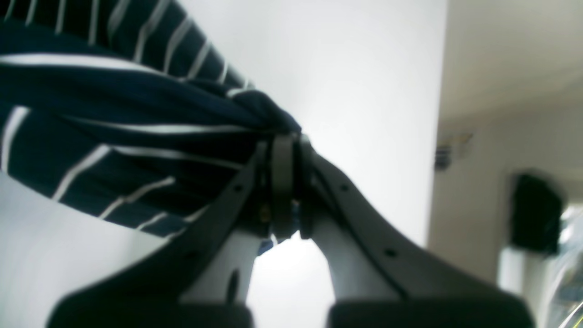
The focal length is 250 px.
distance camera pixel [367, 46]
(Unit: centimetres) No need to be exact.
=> Roughly 43 centimetres.
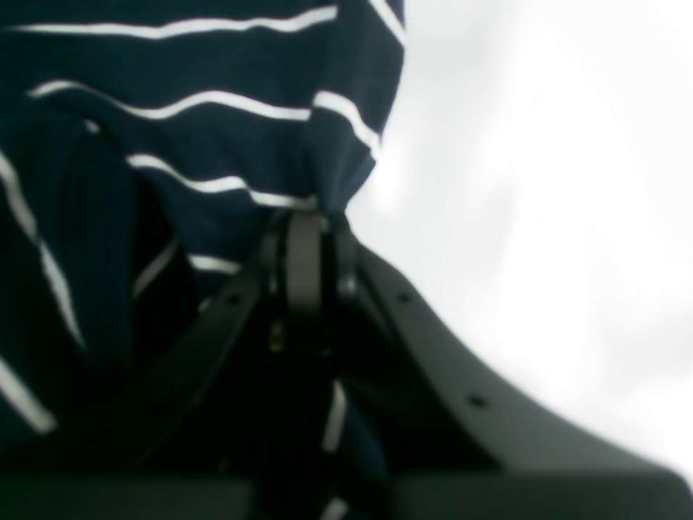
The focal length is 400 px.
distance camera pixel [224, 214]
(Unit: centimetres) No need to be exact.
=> Roughly 12 centimetres.
